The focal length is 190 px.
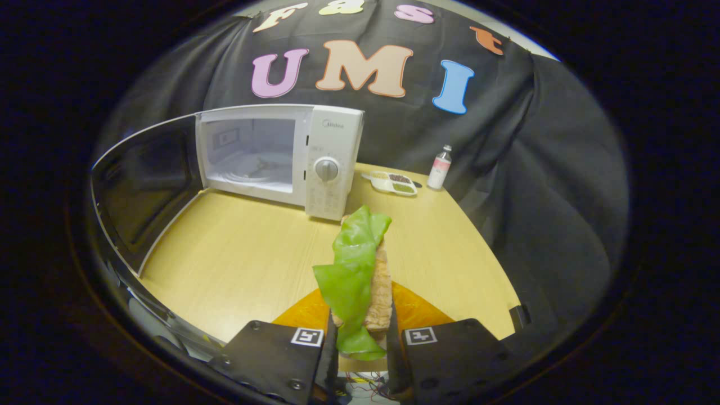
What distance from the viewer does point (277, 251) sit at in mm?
287

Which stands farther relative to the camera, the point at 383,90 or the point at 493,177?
the point at 493,177

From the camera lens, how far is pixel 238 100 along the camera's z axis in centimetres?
54.0

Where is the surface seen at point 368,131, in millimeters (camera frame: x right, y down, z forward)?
(32, -336, 663)

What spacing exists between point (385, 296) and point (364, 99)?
0.714 metres

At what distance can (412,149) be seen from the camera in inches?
27.60

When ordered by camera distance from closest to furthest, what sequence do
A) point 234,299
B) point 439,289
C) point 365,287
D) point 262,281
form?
point 365,287 < point 234,299 < point 262,281 < point 439,289

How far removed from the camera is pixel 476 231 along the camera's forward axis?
0.465 metres

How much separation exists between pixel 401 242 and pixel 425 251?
5.8 cm

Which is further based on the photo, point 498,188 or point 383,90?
point 498,188

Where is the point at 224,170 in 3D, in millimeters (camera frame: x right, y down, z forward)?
(-375, -112, 378)

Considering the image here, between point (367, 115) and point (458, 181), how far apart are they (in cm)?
55.4

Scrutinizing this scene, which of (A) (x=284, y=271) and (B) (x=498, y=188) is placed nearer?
(A) (x=284, y=271)

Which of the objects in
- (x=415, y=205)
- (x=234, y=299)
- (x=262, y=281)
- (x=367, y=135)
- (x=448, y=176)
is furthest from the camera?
(x=448, y=176)

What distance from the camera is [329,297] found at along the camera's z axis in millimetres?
83

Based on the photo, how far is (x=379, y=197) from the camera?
526mm

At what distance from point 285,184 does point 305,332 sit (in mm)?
389

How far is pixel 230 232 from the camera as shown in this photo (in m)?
0.290

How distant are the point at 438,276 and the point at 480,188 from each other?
74.2cm

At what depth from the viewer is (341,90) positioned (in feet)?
1.825

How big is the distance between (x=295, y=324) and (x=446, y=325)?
0.079 meters

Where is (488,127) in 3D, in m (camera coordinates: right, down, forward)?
(0.585, -0.408, 0.588)

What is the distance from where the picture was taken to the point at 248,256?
259 mm
